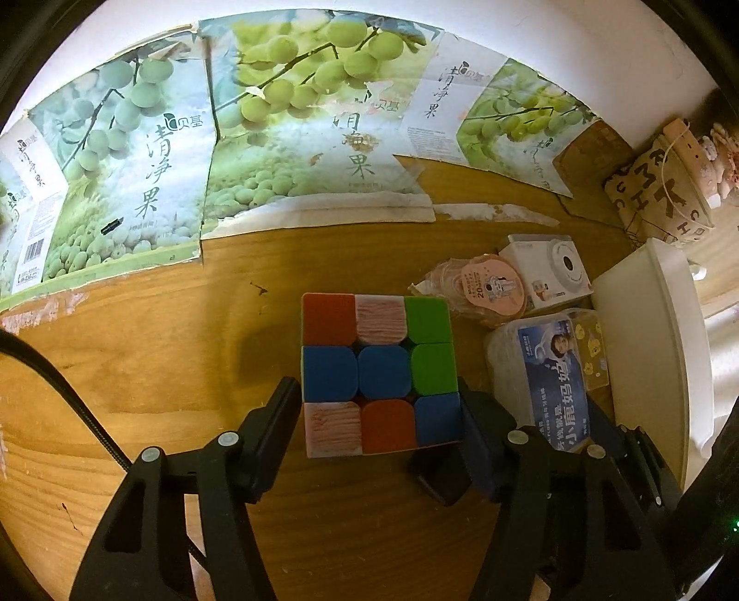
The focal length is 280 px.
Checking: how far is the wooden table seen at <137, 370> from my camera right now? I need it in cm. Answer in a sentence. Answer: The wooden table seen at <137, 370> has a depth from the camera of 11.0 centimeters.
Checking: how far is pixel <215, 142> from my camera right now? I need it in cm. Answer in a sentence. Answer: Pixel <215, 142> has a depth from the camera of 16.2 centimeters.
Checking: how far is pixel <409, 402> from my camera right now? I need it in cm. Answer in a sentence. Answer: Pixel <409, 402> has a depth from the camera of 8.9 centimeters.
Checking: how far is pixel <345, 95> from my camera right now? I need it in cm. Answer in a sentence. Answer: Pixel <345, 95> has a depth from the camera of 16.5 centimeters.
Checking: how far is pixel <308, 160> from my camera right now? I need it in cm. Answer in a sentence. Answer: Pixel <308, 160> has a depth from the camera of 17.5 centimeters.
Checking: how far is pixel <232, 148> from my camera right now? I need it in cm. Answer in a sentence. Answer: Pixel <232, 148> has a depth from the camera of 16.4 centimeters.
